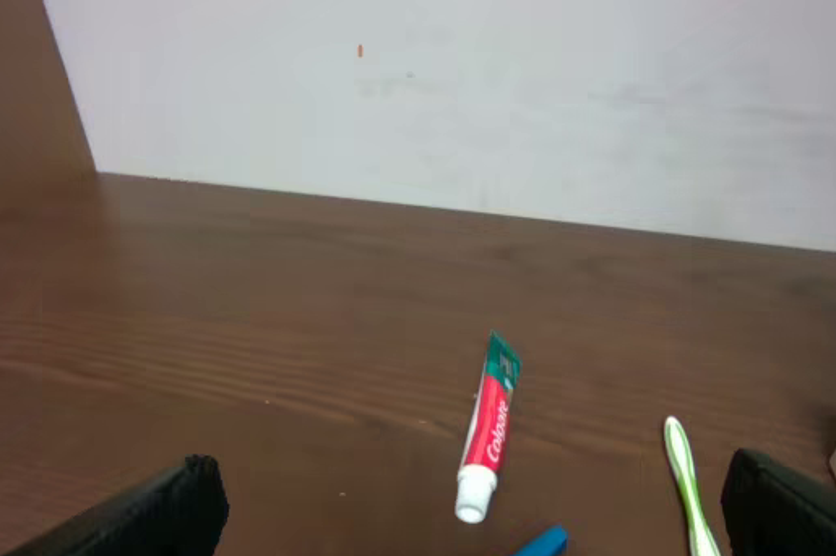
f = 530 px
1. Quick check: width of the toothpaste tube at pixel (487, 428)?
approx. 2.2 cm
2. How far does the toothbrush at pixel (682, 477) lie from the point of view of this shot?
approx. 29.9 cm
